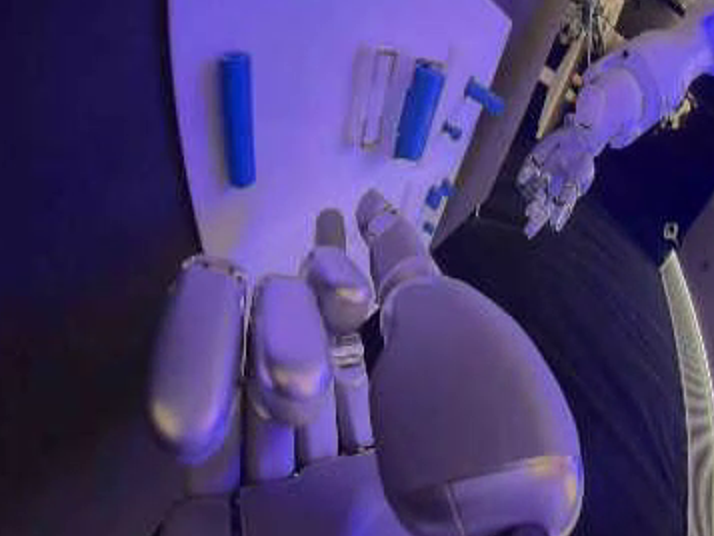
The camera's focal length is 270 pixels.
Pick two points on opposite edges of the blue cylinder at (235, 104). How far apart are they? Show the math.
Physical span ≈ 5.0 cm
Endpoints: (233, 52), (240, 186)
Apparent span = √((240 - 233)² + (186 - 52)²) = 134 px
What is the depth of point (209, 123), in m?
0.102
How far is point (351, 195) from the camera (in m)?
0.229
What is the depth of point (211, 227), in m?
0.134
